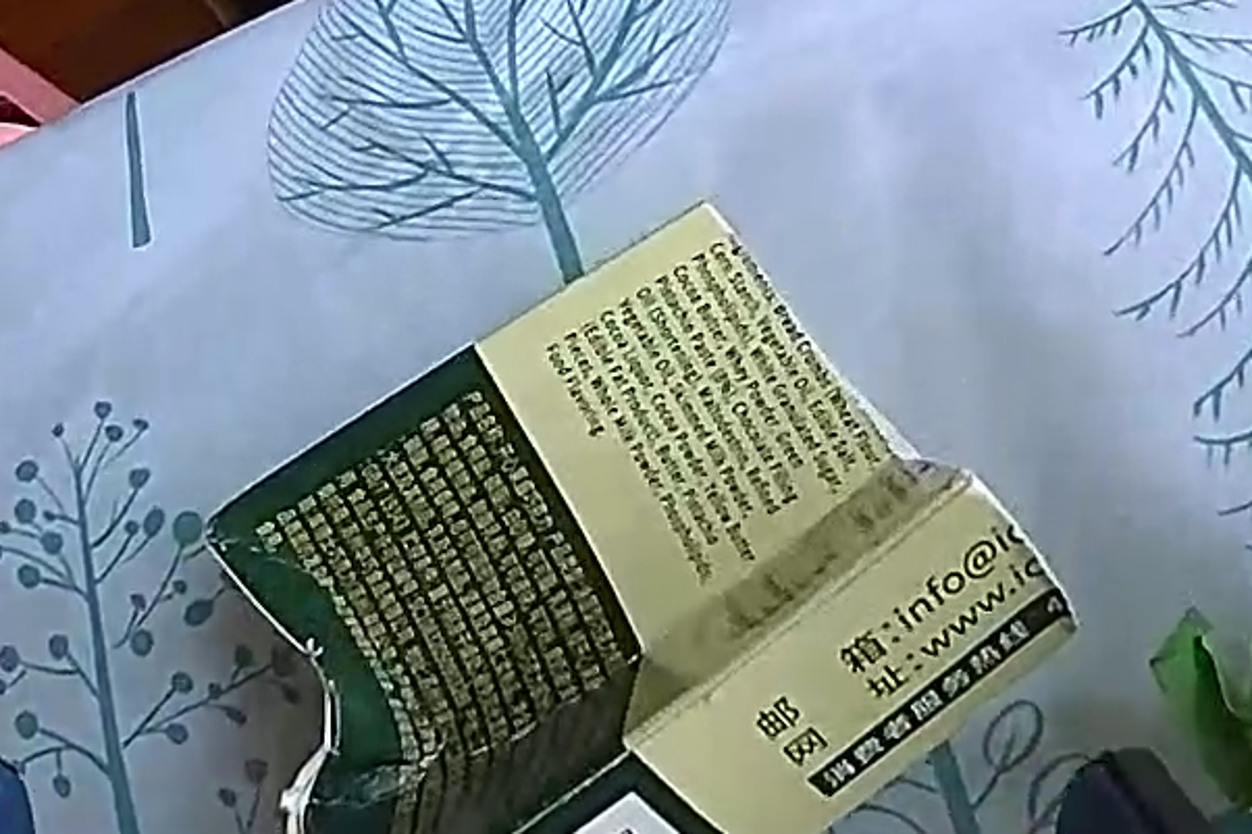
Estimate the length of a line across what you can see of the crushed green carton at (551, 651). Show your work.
Actual size ≈ 9.3 cm
Edge pixels: (286, 827), (887, 430)
Size in the image = sqrt((887 - 286)^2 + (827 - 430)^2) = 720 px
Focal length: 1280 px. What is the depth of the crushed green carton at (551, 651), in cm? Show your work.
Distance = focal length * actual size / size in the image = 1280 * 9.3 / 720 = 16.5 cm
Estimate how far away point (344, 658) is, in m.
0.167
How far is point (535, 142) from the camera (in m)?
0.227
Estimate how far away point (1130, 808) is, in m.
0.096
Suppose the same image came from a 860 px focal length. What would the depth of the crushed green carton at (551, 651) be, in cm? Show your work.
Distance = focal length * actual size / size in the image = 860 * 9.3 / 720 = 11.1 cm
